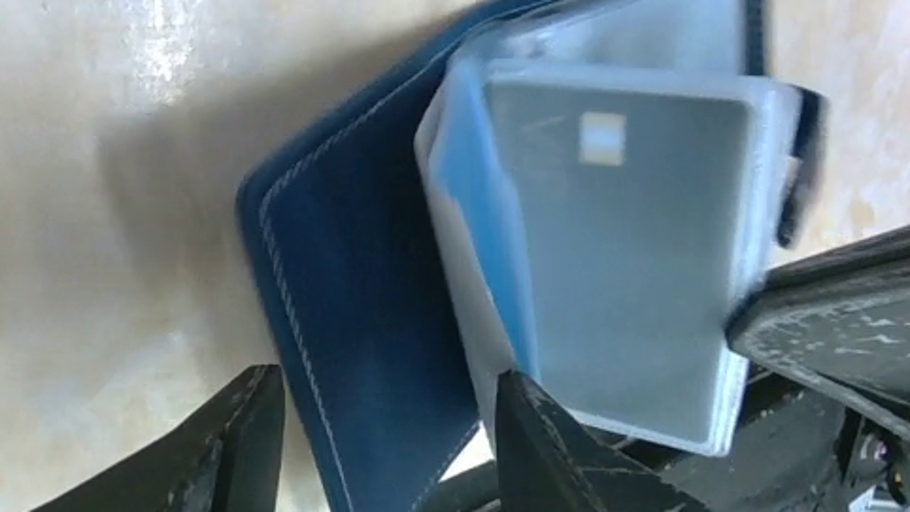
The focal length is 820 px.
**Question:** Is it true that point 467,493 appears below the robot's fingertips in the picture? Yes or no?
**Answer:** Yes

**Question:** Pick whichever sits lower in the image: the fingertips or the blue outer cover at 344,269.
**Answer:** The fingertips

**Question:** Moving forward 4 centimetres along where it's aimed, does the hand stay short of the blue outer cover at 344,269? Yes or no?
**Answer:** No

